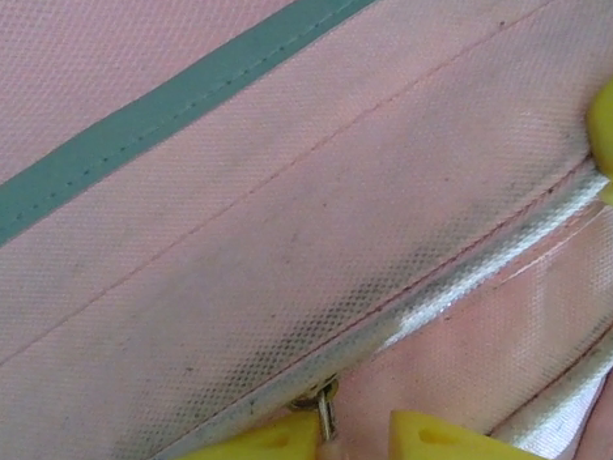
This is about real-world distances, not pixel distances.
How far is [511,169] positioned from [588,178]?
12 mm

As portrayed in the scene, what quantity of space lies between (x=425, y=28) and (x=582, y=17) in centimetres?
2.8

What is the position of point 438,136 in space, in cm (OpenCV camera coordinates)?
(2.2, -1.5, 8.4)

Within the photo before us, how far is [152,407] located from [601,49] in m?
0.097

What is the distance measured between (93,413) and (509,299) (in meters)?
0.077

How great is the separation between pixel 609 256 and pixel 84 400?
9.9 cm

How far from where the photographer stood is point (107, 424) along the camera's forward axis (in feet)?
0.289

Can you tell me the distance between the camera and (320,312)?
0.273 feet

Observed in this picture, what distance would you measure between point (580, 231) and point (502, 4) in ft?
0.144

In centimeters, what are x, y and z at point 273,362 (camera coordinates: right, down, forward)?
(-0.5, 2.2, 8.4)

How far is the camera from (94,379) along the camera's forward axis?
3.57 inches

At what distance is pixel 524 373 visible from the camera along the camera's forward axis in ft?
0.315

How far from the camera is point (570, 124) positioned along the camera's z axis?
7.9 cm

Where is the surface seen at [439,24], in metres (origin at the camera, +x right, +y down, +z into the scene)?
(0.024, -0.037, 0.091)

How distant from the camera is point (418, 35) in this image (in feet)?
0.296

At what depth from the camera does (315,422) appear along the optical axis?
0.085m

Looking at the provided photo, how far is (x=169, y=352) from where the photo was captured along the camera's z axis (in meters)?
0.089

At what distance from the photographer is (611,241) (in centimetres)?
9.3
